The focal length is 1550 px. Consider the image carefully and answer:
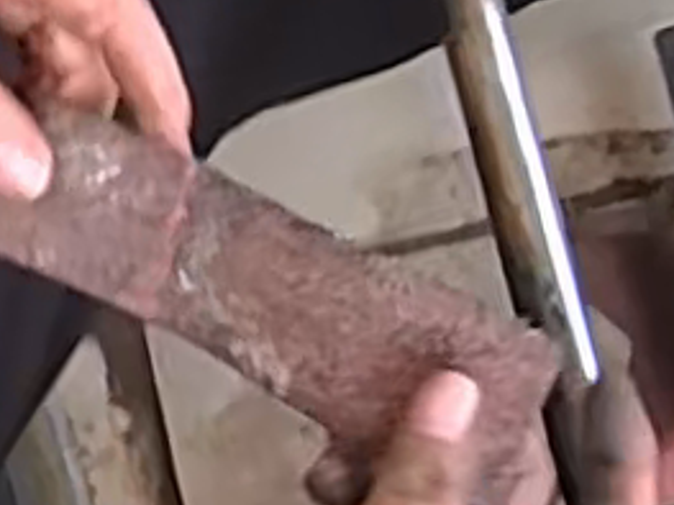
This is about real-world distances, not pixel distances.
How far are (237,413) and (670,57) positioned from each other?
337 mm

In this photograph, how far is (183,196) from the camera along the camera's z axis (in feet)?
1.42

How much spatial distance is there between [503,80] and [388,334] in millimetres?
121

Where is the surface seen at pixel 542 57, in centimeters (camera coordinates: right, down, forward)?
(11.3, -10.8, 86.3)

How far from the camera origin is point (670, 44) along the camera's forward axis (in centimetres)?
57.5

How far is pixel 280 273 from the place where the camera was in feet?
1.36

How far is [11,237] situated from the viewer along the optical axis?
17.51 inches

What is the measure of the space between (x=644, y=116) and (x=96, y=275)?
1.555ft

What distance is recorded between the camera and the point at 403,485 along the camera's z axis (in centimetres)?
37.3

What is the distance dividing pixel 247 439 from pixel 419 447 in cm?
44.4

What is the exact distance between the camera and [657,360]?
73.1 centimetres

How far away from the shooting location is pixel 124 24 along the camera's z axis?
1.416 feet

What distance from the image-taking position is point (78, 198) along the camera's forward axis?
44.1 centimetres

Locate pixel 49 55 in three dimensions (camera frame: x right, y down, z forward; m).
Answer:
(-0.084, -0.057, 0.452)

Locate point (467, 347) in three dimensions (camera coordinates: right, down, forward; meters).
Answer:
(0.033, 0.024, 0.397)

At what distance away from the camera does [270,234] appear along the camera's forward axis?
1.368ft
